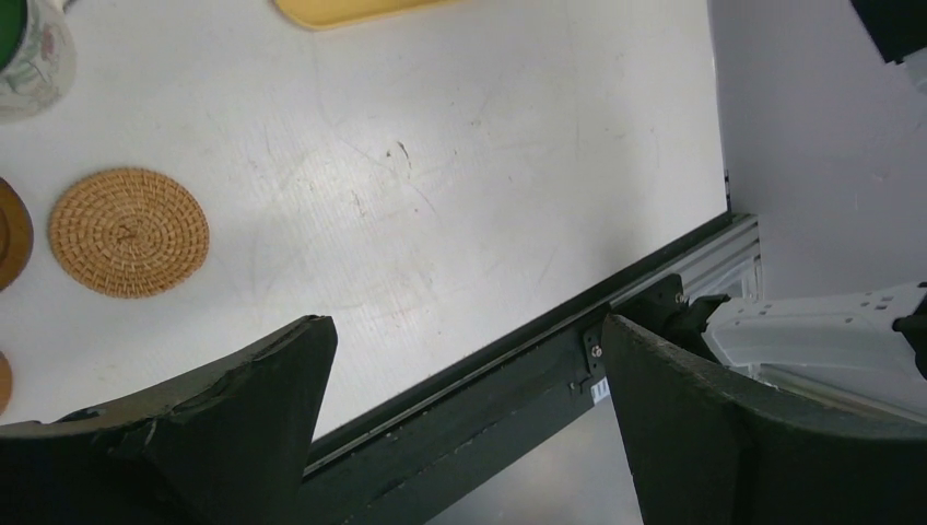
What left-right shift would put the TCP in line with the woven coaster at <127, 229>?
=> left 257 mm
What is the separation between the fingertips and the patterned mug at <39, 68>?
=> roughly 297 mm
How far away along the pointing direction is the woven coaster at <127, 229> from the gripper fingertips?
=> roughly 165 mm
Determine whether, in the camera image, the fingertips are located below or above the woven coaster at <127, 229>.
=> below
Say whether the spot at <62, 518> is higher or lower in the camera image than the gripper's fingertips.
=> lower
